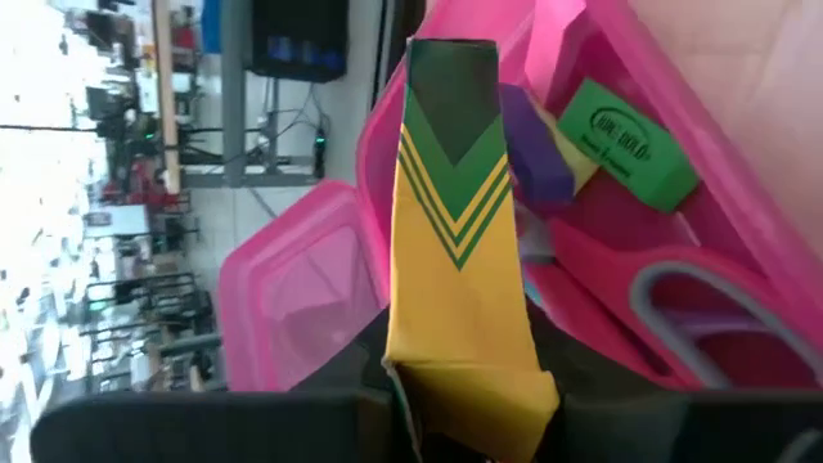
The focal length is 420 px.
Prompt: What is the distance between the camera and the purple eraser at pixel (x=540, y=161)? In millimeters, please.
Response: About 142 millimeters.

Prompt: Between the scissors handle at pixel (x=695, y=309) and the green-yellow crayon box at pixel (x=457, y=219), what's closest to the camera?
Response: The green-yellow crayon box.

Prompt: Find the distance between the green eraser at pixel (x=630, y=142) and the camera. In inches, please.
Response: About 5.2 inches.

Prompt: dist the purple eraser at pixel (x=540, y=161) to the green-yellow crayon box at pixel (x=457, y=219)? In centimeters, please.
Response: About 7.3 centimeters.

